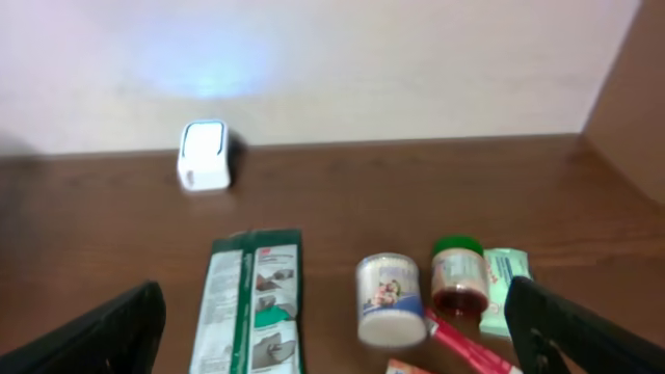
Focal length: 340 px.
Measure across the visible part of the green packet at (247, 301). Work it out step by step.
Physical size ≈ 13.4 cm
Edges: (202, 301), (300, 301)
Size in pixels = 300 - 202 = 98 px
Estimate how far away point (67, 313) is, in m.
0.447
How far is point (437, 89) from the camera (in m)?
0.675
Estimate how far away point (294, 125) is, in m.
0.726
